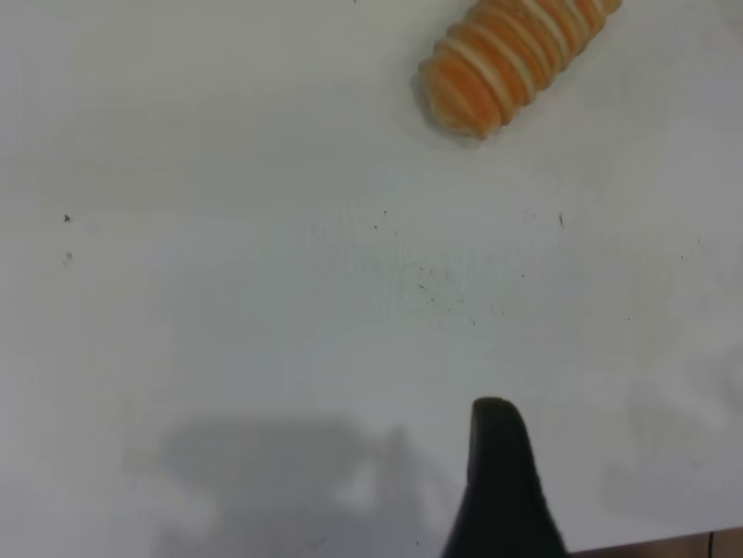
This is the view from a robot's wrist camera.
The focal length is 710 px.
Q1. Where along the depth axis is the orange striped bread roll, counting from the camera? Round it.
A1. around 15 inches

